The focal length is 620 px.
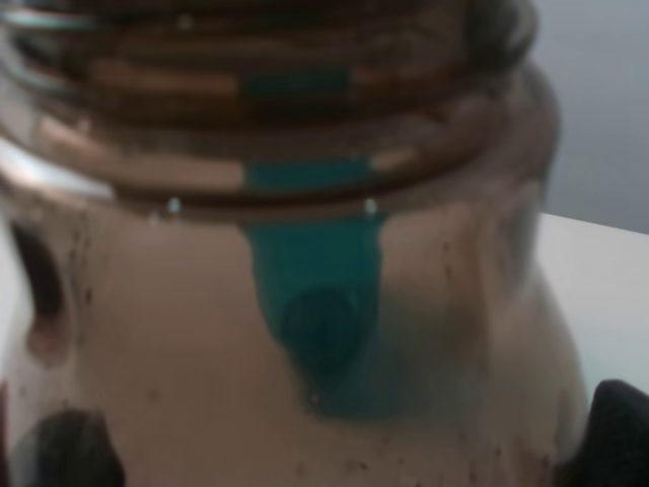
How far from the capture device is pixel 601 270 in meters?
0.33

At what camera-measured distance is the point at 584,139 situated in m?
0.49

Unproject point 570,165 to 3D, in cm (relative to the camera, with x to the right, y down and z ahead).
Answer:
(19.7, -6.4, 50.3)

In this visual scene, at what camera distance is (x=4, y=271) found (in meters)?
0.33

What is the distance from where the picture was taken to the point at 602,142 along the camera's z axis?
48.1cm

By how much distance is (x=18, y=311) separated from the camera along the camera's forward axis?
30.4cm

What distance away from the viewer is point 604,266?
333mm

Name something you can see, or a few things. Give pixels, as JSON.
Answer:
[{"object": "teal cup", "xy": [314, 274]}, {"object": "bottle", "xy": [203, 305]}]

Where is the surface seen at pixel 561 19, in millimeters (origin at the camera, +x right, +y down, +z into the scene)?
(165, -159, 440)

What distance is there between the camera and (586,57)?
44.9cm

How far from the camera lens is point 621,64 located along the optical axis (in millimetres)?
442
